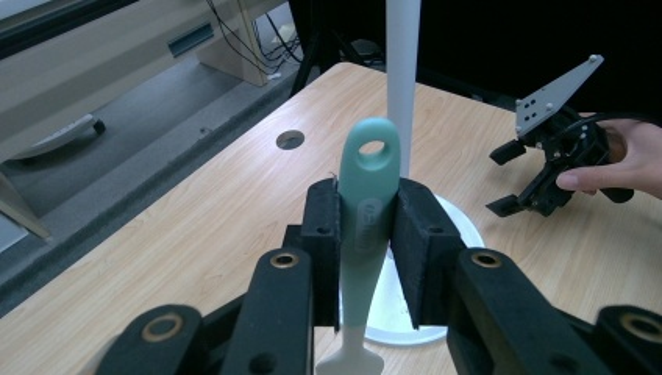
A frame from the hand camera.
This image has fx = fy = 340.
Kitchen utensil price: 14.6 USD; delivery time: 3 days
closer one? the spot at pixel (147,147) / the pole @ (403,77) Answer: the pole @ (403,77)
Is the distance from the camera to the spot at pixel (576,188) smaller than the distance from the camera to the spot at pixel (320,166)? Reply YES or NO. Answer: YES
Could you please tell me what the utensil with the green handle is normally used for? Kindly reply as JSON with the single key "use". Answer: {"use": "mixing, scraping or spreading food"}
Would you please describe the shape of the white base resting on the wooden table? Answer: Flat and round
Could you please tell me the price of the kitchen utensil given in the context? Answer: The kitchen utensil costs 14.6 USD.
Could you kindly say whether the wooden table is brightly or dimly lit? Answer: Brightly lit
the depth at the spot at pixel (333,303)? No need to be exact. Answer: about 79mm
